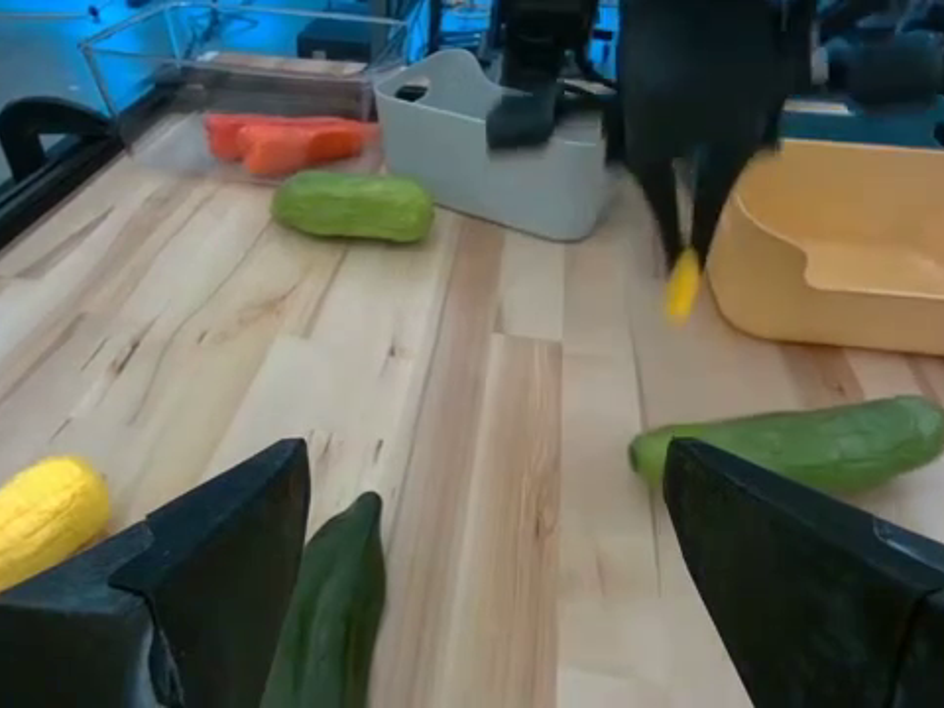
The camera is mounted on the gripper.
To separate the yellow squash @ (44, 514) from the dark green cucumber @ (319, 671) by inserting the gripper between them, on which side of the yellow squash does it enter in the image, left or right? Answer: right
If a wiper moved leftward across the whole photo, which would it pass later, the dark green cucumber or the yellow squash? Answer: the yellow squash
